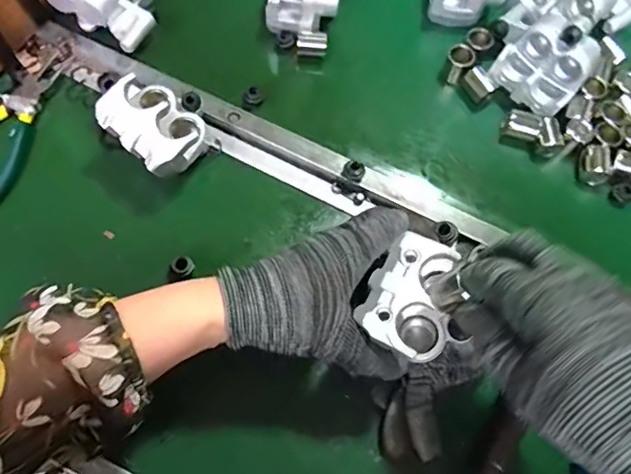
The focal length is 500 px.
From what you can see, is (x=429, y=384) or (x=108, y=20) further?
(x=108, y=20)

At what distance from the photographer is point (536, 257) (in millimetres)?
252

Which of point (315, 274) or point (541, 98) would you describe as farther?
point (541, 98)

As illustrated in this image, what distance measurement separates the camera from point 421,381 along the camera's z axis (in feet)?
1.156

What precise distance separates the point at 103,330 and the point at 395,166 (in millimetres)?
275

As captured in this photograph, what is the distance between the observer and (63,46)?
46.2cm

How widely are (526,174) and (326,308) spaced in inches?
10.12

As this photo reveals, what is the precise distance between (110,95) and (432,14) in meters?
0.312

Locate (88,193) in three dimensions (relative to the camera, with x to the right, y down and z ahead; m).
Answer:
(-0.201, -0.038, 0.442)

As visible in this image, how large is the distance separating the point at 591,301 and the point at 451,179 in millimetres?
234

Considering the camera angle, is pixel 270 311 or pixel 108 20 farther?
pixel 108 20

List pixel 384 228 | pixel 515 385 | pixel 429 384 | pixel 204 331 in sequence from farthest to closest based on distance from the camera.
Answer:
1. pixel 429 384
2. pixel 384 228
3. pixel 204 331
4. pixel 515 385

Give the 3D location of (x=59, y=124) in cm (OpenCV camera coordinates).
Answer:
(-22.8, -10.1, 44.5)

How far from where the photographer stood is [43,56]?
1.502 feet

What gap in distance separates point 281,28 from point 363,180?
0.564 ft

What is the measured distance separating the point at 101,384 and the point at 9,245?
0.787 feet

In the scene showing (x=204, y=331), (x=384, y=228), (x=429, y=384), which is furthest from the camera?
(x=429, y=384)

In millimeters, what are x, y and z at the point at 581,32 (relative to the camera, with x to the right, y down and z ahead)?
(227, -174, 427)

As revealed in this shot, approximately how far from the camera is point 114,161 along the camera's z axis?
0.436 meters

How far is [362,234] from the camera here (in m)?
0.314

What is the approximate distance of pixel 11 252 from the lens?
0.434 m

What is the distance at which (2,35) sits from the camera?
17.14 inches

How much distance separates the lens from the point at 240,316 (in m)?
0.285
